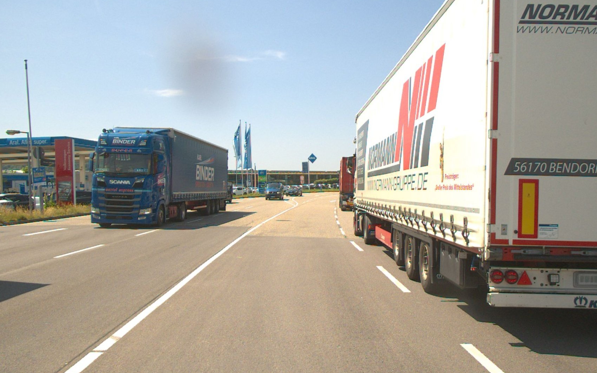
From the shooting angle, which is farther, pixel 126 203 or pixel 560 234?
pixel 126 203

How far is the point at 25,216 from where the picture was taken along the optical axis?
25.8 metres

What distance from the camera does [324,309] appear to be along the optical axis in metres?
7.33

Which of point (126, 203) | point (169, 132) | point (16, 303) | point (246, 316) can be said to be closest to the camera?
point (246, 316)

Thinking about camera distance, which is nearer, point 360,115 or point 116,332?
point 116,332

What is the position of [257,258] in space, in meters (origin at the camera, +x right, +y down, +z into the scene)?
(-0.93, 1.57, 12.97)

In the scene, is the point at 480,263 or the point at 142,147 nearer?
the point at 480,263

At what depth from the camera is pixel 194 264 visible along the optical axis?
38.7 ft

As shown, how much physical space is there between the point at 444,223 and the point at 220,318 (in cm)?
304

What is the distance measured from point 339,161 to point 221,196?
16552 millimetres

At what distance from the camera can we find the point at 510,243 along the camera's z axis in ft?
16.9

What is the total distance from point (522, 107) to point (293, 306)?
12.9ft

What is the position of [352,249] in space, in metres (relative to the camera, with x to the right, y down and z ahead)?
(1.45, 1.61, 15.12)

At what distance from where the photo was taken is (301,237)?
1886cm

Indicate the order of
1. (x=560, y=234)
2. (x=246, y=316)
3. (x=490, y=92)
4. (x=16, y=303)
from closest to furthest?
1. (x=560, y=234)
2. (x=490, y=92)
3. (x=246, y=316)
4. (x=16, y=303)

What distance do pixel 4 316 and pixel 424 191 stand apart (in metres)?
5.86

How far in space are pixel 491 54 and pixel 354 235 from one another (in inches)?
600

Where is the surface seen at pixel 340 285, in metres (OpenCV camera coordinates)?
(0.69, 1.54, 9.21)

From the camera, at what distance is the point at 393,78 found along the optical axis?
11893mm

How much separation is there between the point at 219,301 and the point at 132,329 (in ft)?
5.68

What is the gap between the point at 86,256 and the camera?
13.2 meters

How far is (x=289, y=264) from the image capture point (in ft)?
39.2

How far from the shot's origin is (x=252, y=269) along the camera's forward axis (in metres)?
11.2
